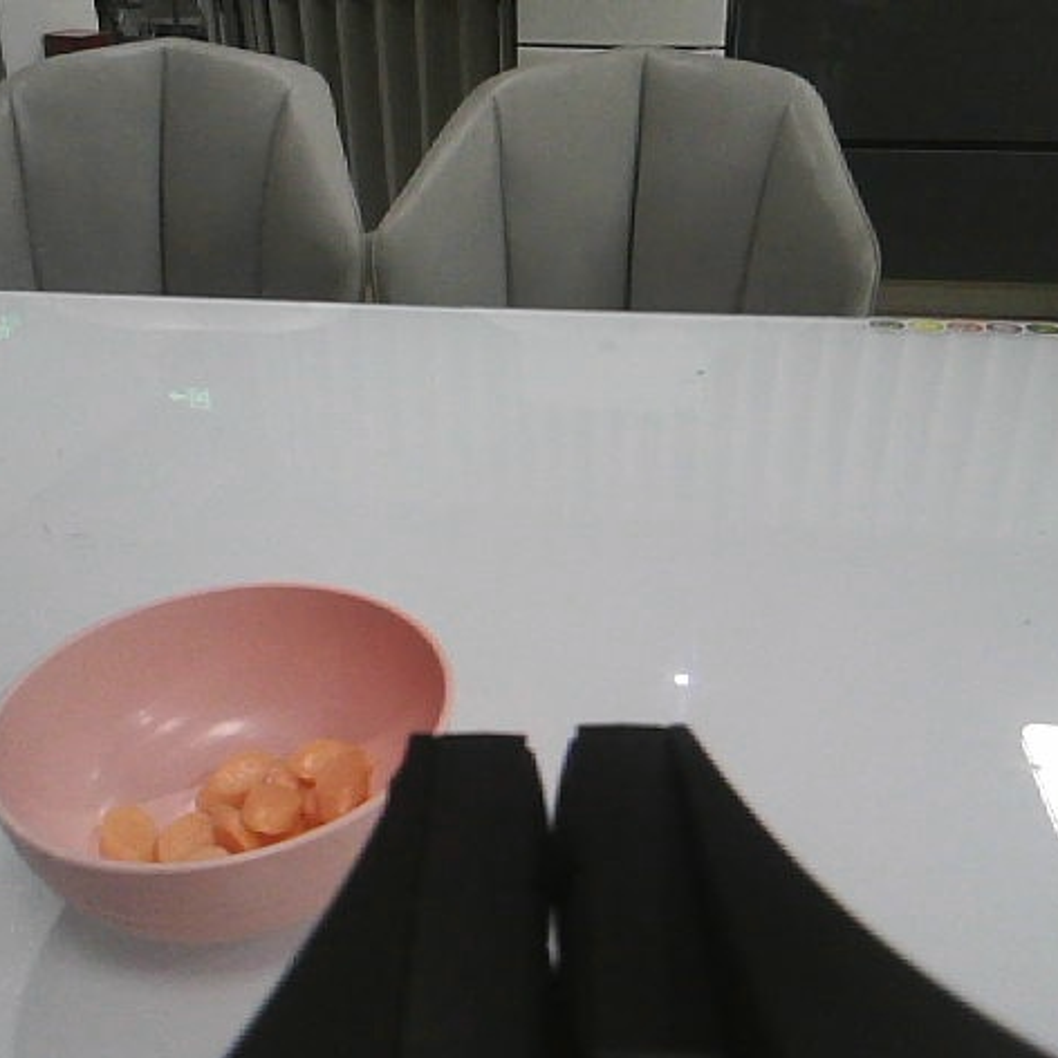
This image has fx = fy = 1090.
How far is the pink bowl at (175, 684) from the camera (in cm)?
36.1
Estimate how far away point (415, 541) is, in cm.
53.4
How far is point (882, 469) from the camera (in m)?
0.598
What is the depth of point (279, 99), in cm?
108.1
